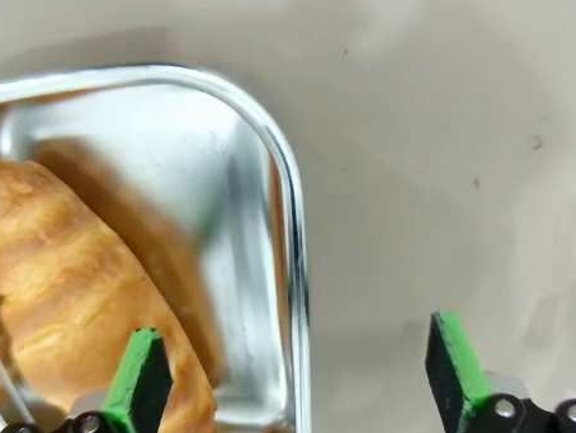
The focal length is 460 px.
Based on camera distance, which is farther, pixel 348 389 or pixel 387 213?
pixel 348 389

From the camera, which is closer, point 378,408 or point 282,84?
point 282,84

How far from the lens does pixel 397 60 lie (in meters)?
0.134

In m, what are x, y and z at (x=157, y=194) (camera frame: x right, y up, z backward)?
(-0.045, 0.008, -0.157)

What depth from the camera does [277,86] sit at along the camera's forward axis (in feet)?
0.458

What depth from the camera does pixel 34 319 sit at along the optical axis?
13.4 cm

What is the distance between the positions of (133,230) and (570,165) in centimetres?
16.1

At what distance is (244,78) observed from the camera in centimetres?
13.9

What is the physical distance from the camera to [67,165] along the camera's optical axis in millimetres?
151

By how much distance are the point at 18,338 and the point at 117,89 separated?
0.302 ft

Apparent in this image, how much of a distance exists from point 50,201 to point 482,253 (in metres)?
0.152

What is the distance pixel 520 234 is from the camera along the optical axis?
159mm

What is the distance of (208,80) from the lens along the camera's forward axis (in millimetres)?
135

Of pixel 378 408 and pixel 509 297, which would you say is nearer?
pixel 509 297

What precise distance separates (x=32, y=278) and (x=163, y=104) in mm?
70

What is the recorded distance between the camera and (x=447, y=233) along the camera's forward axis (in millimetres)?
160

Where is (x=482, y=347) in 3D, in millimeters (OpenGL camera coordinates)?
(86, -57, -186)

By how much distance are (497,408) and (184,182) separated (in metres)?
0.118

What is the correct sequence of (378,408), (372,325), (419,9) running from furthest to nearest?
(378,408) → (372,325) → (419,9)

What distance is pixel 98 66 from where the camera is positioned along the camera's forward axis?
13.8 centimetres

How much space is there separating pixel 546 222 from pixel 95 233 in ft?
0.524

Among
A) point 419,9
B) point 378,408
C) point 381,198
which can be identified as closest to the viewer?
point 419,9

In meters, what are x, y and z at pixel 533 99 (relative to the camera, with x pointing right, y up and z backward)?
(0.082, 0.039, -0.136)
